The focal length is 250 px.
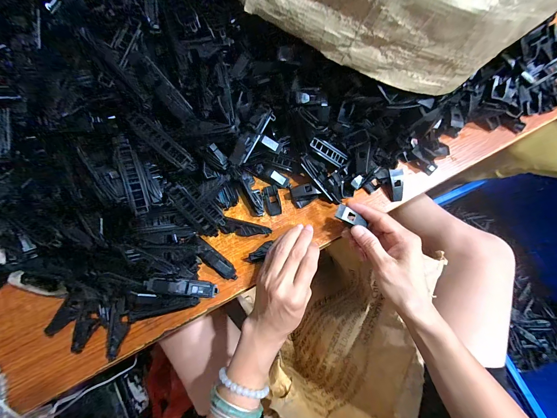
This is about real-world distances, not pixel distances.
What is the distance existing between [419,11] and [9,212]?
437 millimetres

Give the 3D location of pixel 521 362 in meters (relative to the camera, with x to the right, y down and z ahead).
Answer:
(0.726, 0.457, 0.736)

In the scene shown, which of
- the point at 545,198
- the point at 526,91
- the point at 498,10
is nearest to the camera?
the point at 498,10

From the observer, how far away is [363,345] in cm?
40.3

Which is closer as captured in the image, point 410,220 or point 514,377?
point 410,220

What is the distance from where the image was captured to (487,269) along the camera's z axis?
0.369m

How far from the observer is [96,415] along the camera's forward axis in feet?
1.776

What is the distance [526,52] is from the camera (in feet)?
1.136

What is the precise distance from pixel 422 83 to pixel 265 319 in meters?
0.312

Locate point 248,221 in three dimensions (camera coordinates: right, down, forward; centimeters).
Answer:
(-4.1, 1.6, 32.8)

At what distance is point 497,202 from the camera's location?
29.84 inches

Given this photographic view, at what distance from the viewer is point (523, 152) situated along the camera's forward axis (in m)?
0.494

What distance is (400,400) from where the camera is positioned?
355mm

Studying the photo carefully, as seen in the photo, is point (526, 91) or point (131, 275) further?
point (526, 91)

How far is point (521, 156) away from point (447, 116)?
0.309m

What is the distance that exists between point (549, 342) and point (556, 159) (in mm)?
617

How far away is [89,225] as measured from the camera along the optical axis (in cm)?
26.8

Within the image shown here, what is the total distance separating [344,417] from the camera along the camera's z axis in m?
0.384

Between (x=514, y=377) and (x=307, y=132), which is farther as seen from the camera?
(x=514, y=377)

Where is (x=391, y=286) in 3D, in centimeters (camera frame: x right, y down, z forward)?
(11.5, 7.9, 25.2)

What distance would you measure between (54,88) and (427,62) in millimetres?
366

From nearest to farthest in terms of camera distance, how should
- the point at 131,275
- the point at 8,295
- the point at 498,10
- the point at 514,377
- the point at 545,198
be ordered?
the point at 498,10
the point at 131,275
the point at 8,295
the point at 514,377
the point at 545,198

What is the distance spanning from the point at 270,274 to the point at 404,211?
12.85 inches
